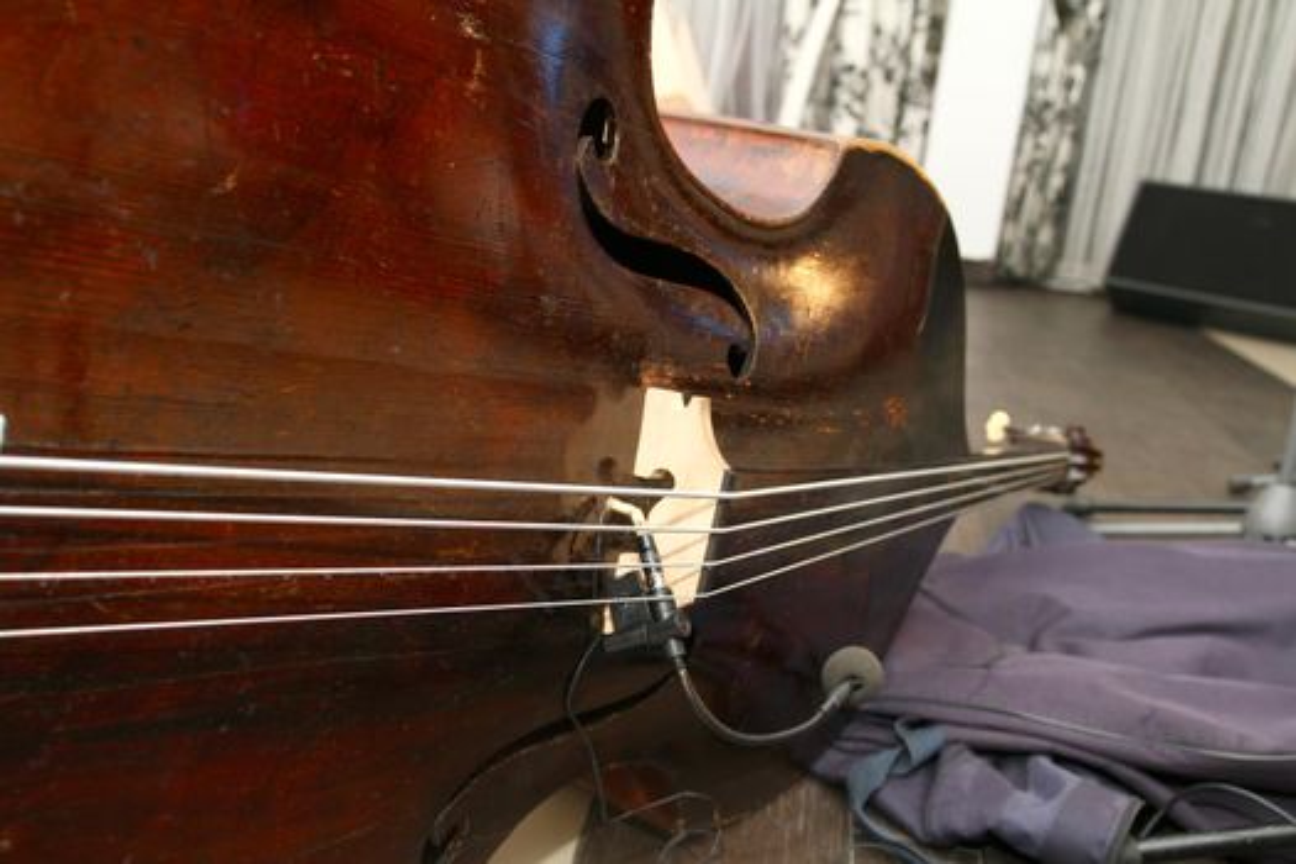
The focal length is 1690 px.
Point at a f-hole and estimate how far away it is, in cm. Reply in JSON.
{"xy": [652, 248], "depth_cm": 97.6}
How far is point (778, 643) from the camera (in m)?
1.087
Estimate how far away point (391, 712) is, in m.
0.882
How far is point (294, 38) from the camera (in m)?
0.798
